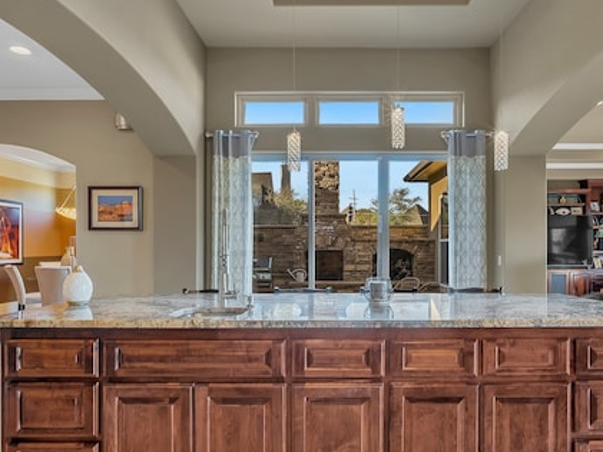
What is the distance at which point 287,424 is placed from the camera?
2.24m

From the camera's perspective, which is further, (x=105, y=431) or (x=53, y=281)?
(x=53, y=281)

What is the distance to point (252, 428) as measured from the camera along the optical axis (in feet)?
7.40

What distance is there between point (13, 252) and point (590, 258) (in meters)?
11.2

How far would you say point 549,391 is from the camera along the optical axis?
7.14ft

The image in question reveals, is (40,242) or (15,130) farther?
(40,242)

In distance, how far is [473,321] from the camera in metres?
2.18

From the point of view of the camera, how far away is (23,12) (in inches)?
116

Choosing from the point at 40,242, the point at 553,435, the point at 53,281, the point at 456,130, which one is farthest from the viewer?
the point at 40,242

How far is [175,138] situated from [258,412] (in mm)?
3563

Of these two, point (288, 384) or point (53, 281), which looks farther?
point (53, 281)

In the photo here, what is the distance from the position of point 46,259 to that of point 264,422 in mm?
10007

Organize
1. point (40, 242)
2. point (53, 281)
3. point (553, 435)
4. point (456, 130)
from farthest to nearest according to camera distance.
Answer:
point (40, 242)
point (53, 281)
point (456, 130)
point (553, 435)

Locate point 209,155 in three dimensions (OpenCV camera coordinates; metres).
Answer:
(-1.04, -0.81, 5.79)

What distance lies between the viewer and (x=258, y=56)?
19.0 feet

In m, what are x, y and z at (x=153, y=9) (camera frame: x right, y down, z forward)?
(-1.20, -1.78, 4.26)

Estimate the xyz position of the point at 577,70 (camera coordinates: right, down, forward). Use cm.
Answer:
(210, -118, 363)

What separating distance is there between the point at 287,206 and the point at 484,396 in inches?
160

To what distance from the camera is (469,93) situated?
5.60 meters

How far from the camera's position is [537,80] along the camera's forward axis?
437 centimetres

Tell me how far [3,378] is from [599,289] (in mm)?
10064

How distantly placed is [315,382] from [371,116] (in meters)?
4.12

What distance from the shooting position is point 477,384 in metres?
2.19
